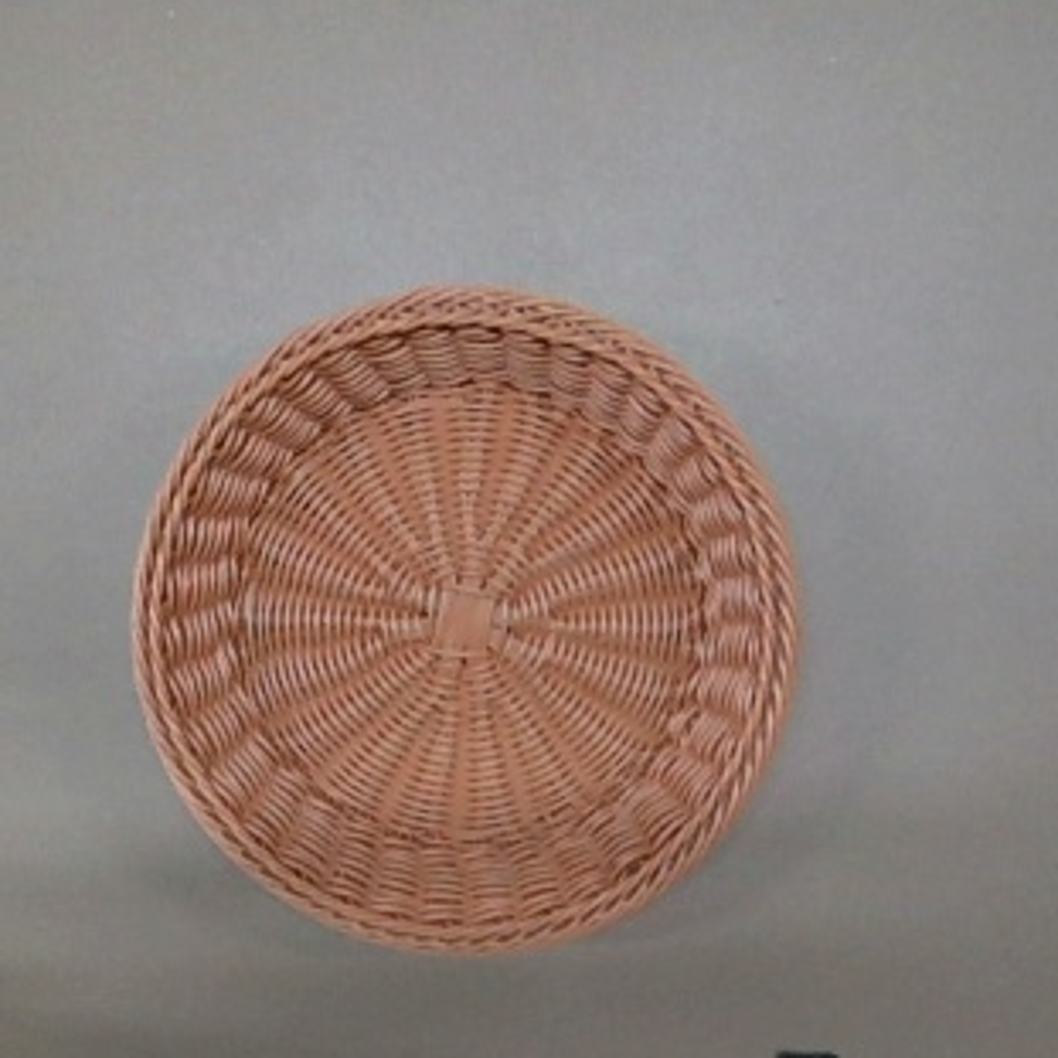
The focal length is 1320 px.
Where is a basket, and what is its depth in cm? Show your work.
Pixel: (471, 631)
Opposite edges: (464, 287), (464, 950)
Size in pixels = 950 - 287 = 663 px
Physical size ≈ 29.2 cm
Distance = focal length * physical size / size in pixels = 1320 * 29.2 / 663 = 58.1 cm
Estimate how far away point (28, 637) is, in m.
0.641
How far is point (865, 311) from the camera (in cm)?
62.0
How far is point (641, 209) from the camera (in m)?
0.618
